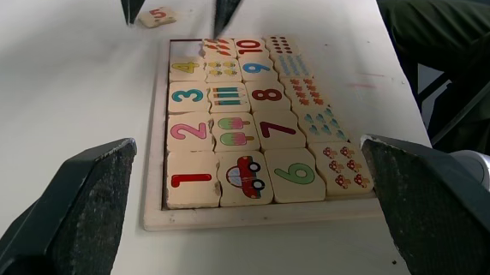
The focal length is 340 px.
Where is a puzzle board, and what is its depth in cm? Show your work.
Position in the image: (250, 148)
Endpoints: (151, 135), (344, 127)
Apparent span = √((344 - 151)² + (135 - 127)²) = 193 px
Real span ≈ 12.3 cm
Depth = focal length × real span / apparent span = 340 × 12.3 / 193 = 21.7 cm
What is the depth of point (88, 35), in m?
0.307
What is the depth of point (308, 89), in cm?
24.9
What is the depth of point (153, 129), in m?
0.211
